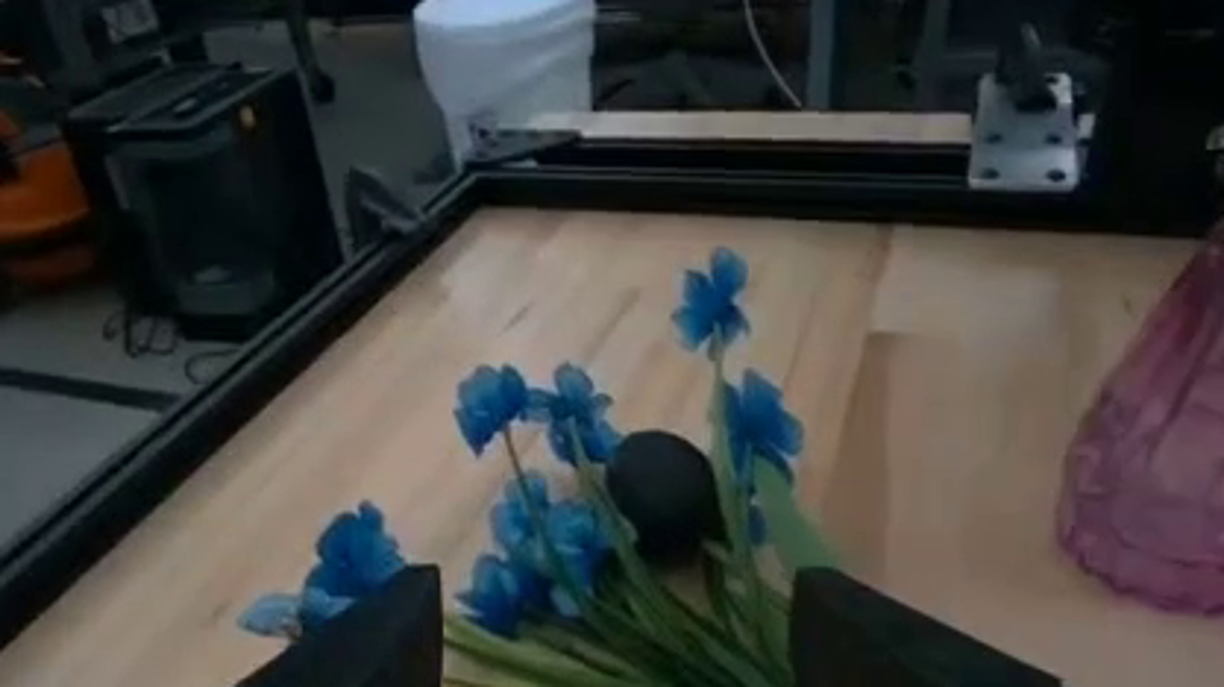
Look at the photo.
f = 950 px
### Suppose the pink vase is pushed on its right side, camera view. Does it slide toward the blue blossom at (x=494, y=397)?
yes

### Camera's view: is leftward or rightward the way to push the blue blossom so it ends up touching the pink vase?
rightward

